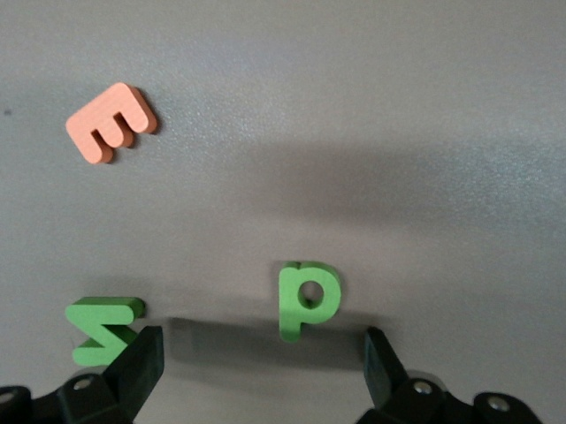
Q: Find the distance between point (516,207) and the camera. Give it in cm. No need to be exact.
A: 13 centimeters.
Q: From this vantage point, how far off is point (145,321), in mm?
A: 155 millimeters.
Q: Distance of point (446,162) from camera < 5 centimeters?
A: No.
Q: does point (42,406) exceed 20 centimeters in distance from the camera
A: No.
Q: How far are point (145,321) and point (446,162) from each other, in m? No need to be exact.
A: 0.14 meters.
